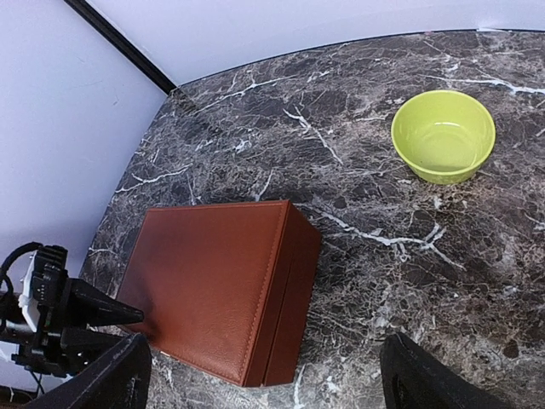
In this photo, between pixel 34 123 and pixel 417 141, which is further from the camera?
pixel 34 123

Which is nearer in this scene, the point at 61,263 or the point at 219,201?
the point at 61,263

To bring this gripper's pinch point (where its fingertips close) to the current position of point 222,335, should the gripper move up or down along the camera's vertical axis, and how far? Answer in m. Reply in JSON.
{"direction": "down", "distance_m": 0.061}

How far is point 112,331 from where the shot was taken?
45.0cm

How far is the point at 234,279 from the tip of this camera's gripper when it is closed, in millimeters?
167

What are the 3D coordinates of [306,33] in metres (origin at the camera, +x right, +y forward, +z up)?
(0.086, 0.522, 0.349)

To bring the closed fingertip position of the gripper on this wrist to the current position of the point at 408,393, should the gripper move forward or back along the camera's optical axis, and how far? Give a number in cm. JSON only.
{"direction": "back", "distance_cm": 1.9}

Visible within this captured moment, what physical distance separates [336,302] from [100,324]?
0.259 metres

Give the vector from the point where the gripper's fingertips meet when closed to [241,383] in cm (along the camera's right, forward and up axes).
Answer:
(-1.9, 11.2, -9.1)

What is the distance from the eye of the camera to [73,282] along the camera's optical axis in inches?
9.75

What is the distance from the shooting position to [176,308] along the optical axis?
27.7 centimetres

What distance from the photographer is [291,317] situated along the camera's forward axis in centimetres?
26.6

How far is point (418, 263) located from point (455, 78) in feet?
0.880

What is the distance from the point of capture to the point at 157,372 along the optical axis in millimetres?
359

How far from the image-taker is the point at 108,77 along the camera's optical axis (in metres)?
0.684

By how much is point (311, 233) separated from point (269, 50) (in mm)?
480

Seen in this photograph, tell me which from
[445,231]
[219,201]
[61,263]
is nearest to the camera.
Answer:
[61,263]

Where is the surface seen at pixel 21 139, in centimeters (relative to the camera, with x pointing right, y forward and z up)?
(-57.9, 51.7, 15.7)

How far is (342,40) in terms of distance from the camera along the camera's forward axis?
19.90 inches

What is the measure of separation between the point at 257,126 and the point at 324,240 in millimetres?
251

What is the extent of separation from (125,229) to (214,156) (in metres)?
0.256

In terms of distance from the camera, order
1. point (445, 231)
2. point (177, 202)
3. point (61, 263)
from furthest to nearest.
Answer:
point (177, 202) > point (445, 231) > point (61, 263)

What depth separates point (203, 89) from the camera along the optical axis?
678mm

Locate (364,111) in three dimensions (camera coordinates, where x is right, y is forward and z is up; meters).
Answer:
(0.140, 0.383, 0.133)

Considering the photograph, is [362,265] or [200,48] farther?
[200,48]

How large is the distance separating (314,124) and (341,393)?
353mm

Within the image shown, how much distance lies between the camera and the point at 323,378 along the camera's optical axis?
0.834 ft
